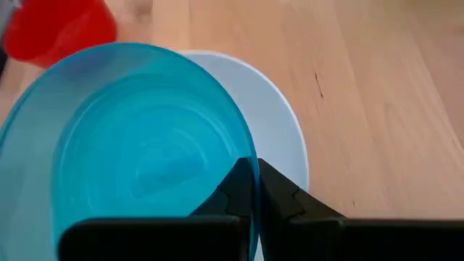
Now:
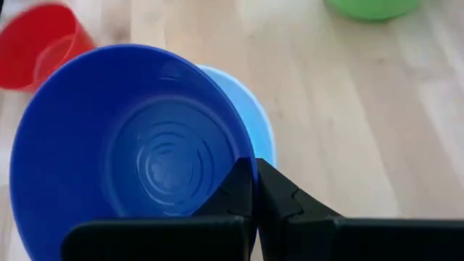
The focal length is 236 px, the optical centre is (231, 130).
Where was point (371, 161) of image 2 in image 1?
[449, 159]
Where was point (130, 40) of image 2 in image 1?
[151, 16]
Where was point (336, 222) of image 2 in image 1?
on the gripper
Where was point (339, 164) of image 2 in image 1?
[401, 160]
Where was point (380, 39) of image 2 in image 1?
out of view
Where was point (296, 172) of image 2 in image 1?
[340, 168]
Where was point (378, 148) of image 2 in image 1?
[459, 143]
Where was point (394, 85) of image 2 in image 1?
out of view
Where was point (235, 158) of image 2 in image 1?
moved
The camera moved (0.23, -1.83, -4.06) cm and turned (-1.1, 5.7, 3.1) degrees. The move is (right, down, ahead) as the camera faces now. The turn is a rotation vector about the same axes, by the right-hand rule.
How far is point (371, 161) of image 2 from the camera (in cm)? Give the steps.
In image 1: (449, 159)
Lens distortion: small
Corrected for the turn = (449, 159) rotated by (1.1, -5.7, -3.1) degrees = (410, 142)
Shift in x = 410 − 371 = 39 px
Pixels from centre = 410 − 231 = 179 px
Depth = (focal length × move right − pixels from centre × move ahead) ÷ shift = (236 × 0.23 − 179 × (-4.06)) ÷ 39 = (54.28 − (-726.74)) ÷ 39 = 781.02 ÷ 39 = 20.0 cm
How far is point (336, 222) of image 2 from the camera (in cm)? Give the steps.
In image 1: it moves with the camera, so can't triangulate
Estimated depth ≈ 3.8 cm
